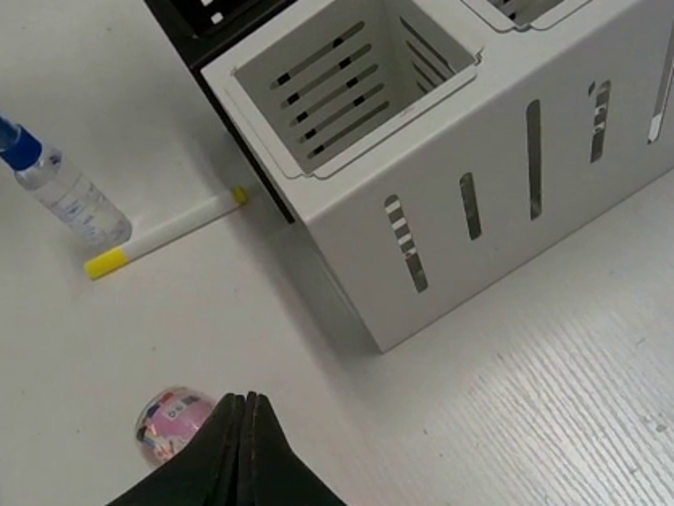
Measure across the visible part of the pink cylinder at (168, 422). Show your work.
True size ≈ 4.0 cm
Edges: (143, 454), (194, 391)
Size in pixels = √((194 − 143)² + (454 − 391)²) = 81 px
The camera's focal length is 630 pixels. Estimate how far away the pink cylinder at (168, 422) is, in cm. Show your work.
Depth = focal length × true size ÷ size in pixels = 630 × 4.0 ÷ 81 = 31.1 cm
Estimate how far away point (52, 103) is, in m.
0.549
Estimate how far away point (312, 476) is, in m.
0.097
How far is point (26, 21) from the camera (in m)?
0.626
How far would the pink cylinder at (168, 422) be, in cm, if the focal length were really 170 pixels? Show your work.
Depth = focal length × true size ÷ size in pixels = 170 × 4.0 ÷ 81 = 8.4 cm
